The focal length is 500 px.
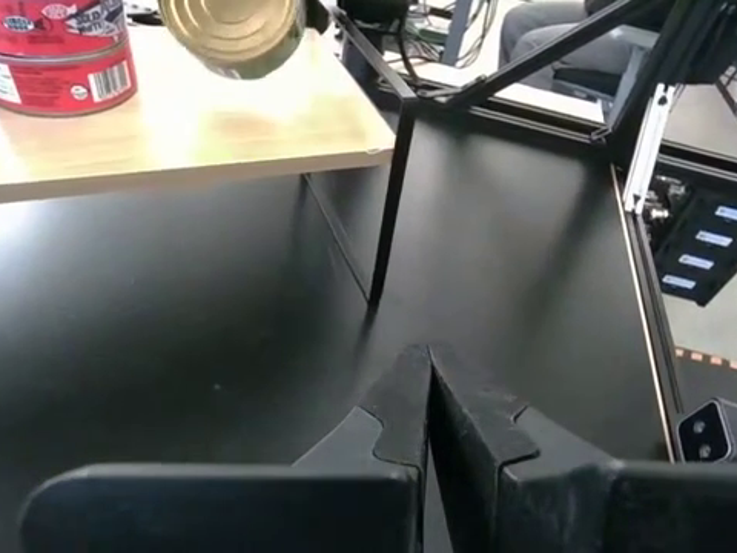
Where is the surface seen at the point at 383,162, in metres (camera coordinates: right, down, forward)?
(0.009, -0.071, 0.311)

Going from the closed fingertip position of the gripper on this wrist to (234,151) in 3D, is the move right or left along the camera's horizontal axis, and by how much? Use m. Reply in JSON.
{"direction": "left", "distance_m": 0.091}

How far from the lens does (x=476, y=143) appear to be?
629 millimetres

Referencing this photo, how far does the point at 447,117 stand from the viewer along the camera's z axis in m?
0.662

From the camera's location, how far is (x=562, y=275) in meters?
0.473

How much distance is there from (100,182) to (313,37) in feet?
0.759

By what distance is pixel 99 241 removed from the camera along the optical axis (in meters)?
0.426

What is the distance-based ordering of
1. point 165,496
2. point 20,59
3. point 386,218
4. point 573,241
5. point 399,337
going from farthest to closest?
point 573,241
point 399,337
point 386,218
point 20,59
point 165,496

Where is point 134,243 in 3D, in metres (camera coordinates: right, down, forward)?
(-0.199, -0.028, 0.430)

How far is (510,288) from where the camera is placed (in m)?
0.451

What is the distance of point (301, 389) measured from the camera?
1.156 ft

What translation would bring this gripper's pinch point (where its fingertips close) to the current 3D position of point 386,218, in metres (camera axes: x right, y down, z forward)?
(-0.001, -0.060, 0.234)

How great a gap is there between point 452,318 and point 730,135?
3.238 metres

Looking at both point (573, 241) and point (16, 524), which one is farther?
point (573, 241)

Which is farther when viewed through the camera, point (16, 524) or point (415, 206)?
point (415, 206)

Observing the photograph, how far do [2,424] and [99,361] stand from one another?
0.063m

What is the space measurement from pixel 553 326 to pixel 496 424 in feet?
1.267

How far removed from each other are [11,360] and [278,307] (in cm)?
18.2

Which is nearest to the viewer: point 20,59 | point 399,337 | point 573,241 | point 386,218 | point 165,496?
point 165,496

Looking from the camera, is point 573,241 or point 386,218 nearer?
point 386,218

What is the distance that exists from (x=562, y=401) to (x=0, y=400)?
384mm

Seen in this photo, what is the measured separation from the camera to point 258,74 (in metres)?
0.301

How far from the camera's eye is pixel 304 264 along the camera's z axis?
0.439 m

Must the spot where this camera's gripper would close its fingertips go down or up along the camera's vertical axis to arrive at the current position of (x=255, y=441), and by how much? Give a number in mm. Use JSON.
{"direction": "down", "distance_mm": 86}

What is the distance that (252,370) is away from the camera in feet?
1.172

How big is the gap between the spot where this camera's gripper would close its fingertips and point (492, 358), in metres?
0.298

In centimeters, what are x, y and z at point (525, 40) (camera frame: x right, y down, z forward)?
(59.8, -89.4, 186.7)
